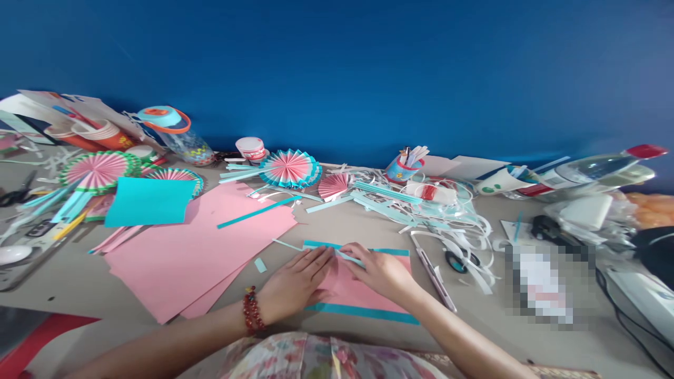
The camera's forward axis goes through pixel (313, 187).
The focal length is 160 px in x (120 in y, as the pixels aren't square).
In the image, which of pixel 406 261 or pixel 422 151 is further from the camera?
pixel 422 151

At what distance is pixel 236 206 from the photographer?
399 millimetres

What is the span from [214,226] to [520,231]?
740 millimetres

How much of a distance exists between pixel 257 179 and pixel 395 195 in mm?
373

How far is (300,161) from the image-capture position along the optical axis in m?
0.42

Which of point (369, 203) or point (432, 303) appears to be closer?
point (432, 303)

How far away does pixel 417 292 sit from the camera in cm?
23.8

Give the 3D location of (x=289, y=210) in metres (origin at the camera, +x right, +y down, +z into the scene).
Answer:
(-0.059, 0.075, 0.401)

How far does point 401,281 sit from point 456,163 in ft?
1.26

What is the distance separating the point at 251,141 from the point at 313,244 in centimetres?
35.3

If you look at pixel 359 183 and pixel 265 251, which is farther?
pixel 359 183

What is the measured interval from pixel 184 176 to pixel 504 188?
0.83 meters

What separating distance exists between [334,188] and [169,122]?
0.41 meters

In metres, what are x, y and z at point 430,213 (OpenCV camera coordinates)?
(0.292, 0.085, 0.414)

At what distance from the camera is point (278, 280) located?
28.4 centimetres

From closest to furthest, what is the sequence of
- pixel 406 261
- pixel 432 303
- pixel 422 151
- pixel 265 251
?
1. pixel 432 303
2. pixel 406 261
3. pixel 265 251
4. pixel 422 151

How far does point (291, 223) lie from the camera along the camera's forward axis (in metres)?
0.38

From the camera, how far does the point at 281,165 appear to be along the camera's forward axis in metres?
0.41

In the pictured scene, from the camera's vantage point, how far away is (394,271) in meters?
0.25

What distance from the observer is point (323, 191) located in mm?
432

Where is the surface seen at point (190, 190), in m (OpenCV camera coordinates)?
(-0.302, 0.011, 0.402)

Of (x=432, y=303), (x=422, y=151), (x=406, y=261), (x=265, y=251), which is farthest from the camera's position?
(x=422, y=151)

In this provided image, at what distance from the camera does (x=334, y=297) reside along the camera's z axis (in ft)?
0.97
